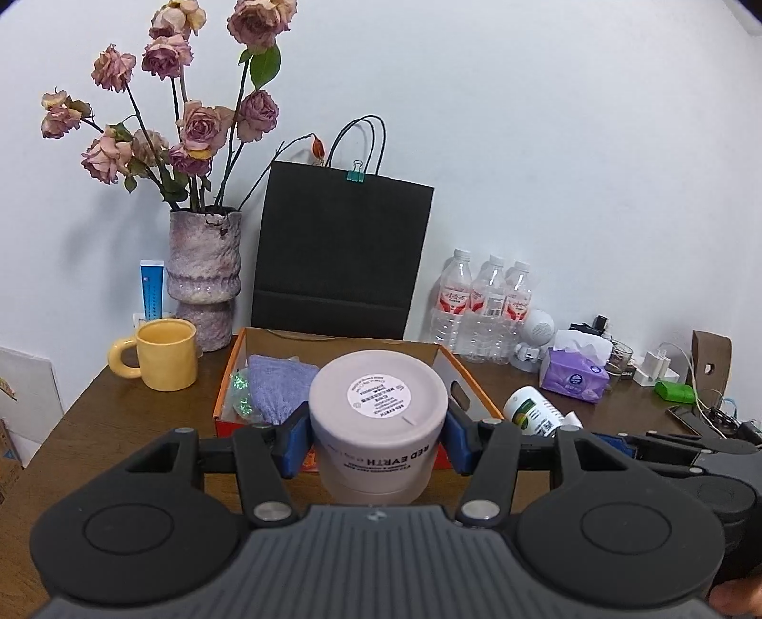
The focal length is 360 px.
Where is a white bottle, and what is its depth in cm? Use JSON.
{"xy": [456, 280], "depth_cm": 67.7}
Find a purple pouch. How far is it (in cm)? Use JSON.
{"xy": [567, 373], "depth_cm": 63.3}
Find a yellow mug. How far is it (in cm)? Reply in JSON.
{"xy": [162, 351], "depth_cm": 42.2}
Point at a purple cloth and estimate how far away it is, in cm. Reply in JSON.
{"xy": [279, 383], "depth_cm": 40.8}
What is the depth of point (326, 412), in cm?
12.3
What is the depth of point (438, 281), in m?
0.714
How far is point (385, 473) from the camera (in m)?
0.118
